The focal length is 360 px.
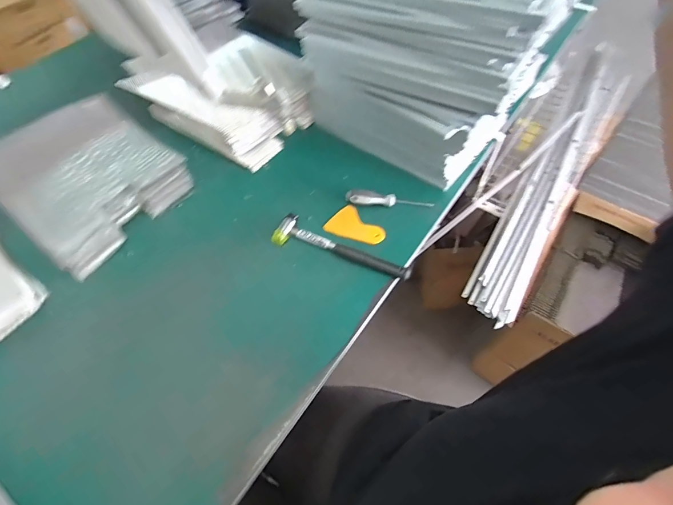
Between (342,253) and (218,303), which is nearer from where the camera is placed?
(342,253)

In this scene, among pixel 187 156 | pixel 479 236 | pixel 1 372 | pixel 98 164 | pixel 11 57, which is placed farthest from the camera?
pixel 11 57

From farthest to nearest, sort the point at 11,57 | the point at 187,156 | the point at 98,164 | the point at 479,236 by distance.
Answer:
1. the point at 11,57
2. the point at 479,236
3. the point at 187,156
4. the point at 98,164

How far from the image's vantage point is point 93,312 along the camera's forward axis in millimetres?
639

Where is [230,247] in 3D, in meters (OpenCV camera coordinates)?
(-0.213, -0.010, 0.732)

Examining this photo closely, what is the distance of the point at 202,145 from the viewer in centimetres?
78.5

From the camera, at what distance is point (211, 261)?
0.728m

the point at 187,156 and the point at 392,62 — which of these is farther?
the point at 187,156

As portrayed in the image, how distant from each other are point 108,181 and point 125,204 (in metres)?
0.048

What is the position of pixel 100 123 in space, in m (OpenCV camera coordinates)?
(-0.502, -0.275, 0.774)

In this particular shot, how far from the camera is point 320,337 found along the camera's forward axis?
2.418ft

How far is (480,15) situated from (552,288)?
2.644 feet

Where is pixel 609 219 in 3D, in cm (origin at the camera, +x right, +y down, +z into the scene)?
(79.0, -9.5, 105.1)

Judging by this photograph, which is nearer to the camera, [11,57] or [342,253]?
[342,253]

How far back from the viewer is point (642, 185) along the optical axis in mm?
1281

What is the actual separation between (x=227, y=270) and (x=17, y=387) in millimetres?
362

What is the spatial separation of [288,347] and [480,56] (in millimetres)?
595

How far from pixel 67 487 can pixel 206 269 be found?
390mm

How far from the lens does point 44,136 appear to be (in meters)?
0.735

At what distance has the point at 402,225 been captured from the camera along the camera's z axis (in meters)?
0.687

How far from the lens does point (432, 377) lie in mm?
1275

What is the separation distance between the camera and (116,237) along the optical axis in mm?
649

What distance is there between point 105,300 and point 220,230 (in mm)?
236
